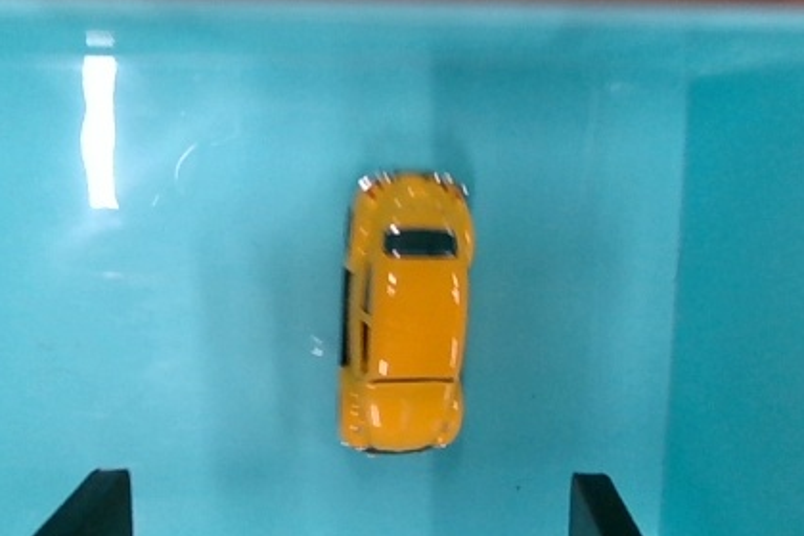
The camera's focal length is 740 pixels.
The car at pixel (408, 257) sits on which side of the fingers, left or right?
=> right
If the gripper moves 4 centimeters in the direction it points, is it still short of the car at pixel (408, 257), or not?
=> yep
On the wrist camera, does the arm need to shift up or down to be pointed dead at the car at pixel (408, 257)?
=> up
